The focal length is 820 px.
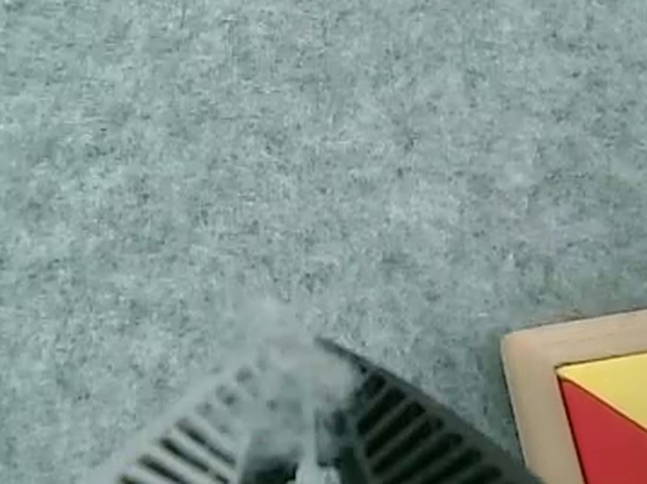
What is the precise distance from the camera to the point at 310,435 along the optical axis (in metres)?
0.108

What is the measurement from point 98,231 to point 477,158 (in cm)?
9.2

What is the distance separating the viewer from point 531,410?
0.169 m

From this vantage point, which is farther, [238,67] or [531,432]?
[238,67]

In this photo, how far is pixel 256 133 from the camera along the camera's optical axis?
0.205m

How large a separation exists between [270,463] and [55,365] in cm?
9.4

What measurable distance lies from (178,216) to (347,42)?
65 mm

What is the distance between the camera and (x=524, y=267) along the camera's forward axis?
0.189 metres

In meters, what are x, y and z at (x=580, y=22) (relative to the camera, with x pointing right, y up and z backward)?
(0.070, 0.060, -0.220)

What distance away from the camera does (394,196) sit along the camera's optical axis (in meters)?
0.197

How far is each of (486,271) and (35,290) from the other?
0.102m

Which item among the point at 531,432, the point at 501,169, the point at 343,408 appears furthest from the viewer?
the point at 501,169

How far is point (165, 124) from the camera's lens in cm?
20.7

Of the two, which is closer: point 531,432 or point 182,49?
point 531,432

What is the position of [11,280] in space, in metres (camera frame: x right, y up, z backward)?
(-0.069, -0.008, -0.190)

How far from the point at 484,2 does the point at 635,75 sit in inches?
1.77

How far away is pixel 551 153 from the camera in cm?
20.2

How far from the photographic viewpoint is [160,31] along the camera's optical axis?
0.218 meters

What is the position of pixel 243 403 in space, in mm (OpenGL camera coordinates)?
(-10, -21, -107)

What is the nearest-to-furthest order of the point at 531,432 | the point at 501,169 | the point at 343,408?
the point at 343,408
the point at 531,432
the point at 501,169

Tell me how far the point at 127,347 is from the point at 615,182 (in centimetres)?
12.1

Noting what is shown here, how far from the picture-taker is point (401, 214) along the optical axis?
0.195 metres
